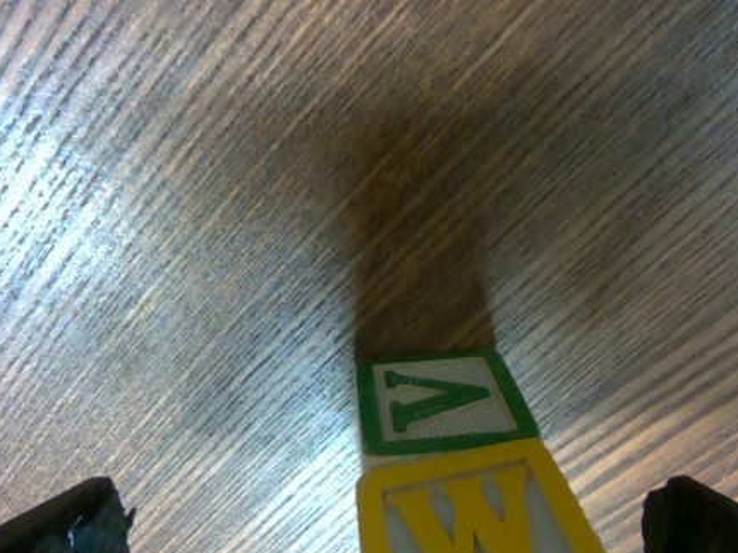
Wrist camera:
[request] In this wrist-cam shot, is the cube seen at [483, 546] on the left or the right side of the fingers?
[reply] right
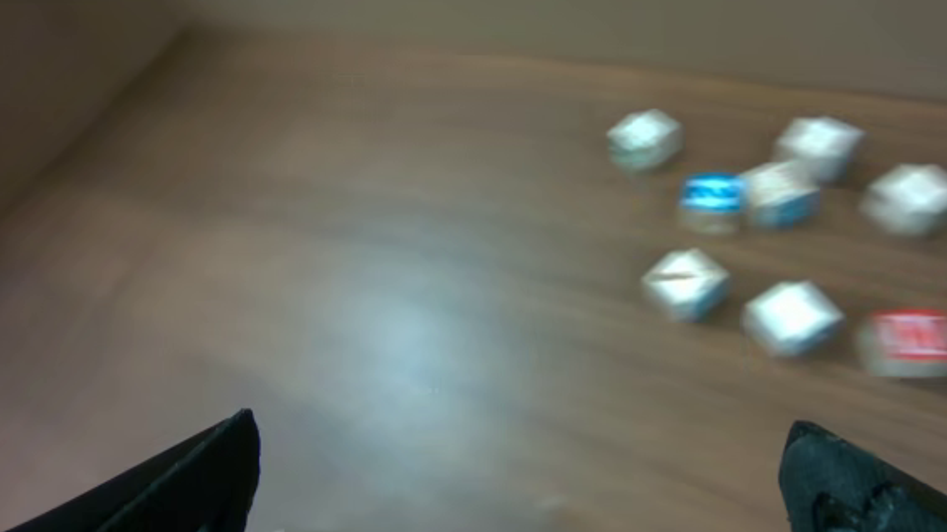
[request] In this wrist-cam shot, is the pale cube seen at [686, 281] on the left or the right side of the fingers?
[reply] right
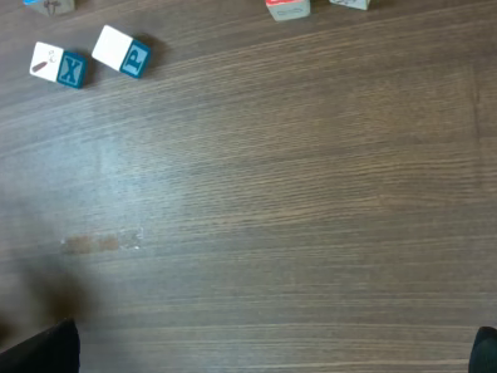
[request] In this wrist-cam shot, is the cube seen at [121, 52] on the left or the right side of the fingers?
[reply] left
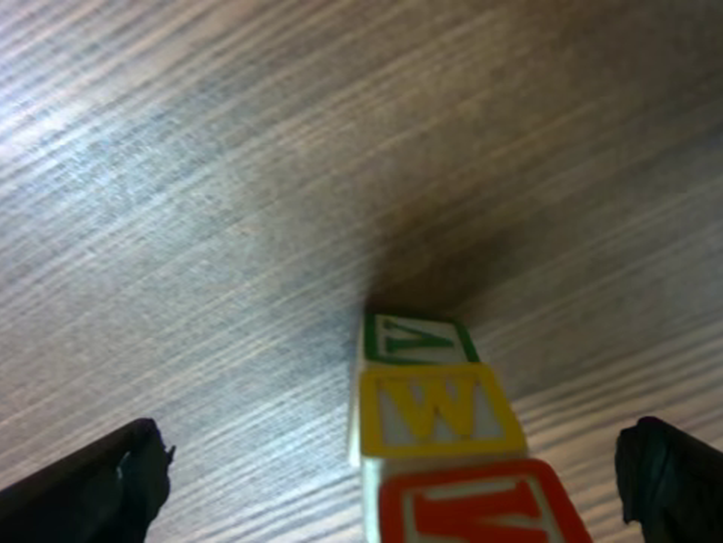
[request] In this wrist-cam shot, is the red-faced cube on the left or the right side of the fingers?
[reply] right
